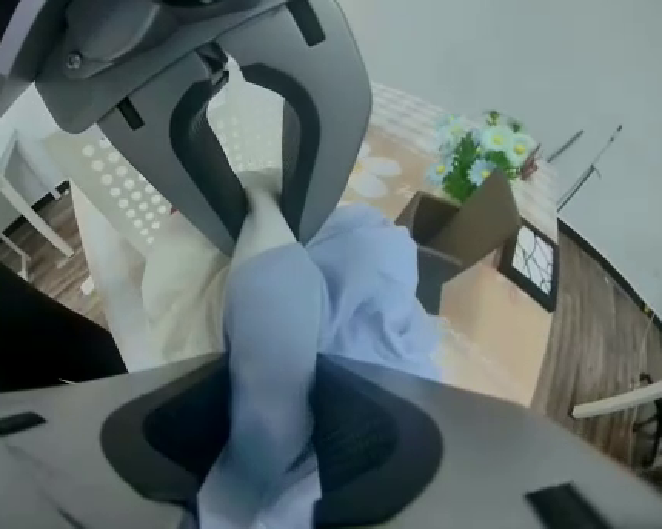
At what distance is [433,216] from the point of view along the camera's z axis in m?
0.253

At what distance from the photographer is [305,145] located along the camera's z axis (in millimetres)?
106

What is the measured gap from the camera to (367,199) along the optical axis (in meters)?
0.363

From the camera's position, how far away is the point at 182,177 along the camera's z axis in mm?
94

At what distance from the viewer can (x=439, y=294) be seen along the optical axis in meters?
0.285

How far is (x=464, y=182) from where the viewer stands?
0.235 m

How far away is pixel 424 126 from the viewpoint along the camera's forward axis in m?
0.530

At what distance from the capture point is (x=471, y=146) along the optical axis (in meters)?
0.213

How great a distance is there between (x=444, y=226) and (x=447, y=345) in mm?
136

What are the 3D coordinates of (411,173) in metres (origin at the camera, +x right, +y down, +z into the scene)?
(0.156, -0.166, 0.415)

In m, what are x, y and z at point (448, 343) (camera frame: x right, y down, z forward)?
(0.140, 0.094, 0.269)

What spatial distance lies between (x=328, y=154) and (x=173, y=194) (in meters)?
0.083

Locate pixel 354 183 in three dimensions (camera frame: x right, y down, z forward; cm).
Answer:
(4.3, -13.4, 37.9)

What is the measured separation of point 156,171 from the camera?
89 millimetres
